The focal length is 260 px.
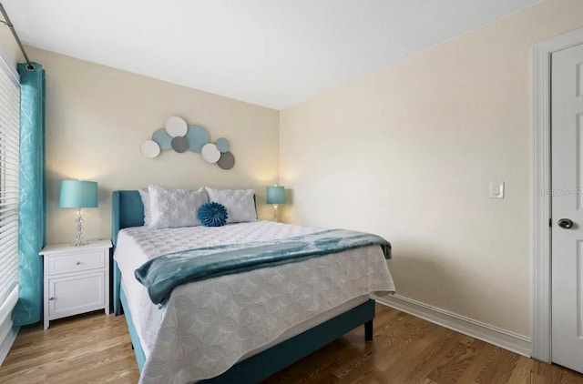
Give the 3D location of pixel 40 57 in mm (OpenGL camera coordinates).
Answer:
(-2369, 1268, -2459)

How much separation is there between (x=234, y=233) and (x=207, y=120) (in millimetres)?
1831

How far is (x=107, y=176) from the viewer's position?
2.79 metres

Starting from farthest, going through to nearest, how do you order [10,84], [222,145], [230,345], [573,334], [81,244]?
[222,145]
[81,244]
[10,84]
[573,334]
[230,345]

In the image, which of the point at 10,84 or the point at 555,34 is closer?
the point at 555,34

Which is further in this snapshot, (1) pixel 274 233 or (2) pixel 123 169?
(2) pixel 123 169

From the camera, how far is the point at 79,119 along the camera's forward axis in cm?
264

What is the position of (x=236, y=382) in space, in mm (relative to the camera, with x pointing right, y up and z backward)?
(-275, -951, -1298)

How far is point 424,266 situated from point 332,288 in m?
1.25

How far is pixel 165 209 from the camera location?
2.68m

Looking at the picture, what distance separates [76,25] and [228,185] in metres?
2.19

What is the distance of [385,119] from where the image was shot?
2.75 meters

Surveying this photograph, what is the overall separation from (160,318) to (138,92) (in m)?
2.79

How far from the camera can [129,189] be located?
2.91 meters

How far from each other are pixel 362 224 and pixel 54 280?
2.96 m

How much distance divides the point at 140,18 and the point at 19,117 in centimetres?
135

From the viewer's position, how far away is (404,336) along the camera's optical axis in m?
2.13

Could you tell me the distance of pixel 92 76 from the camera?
2.70 m

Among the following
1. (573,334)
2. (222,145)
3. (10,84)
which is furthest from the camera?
(222,145)

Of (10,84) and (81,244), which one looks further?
(81,244)

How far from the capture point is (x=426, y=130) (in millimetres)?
2414

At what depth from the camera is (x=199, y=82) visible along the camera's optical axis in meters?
3.18

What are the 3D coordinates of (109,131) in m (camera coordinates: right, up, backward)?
(-1.95, 0.65, -2.80)
